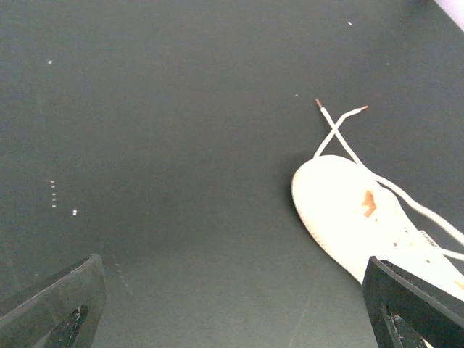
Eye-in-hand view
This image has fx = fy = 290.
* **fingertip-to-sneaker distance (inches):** 9
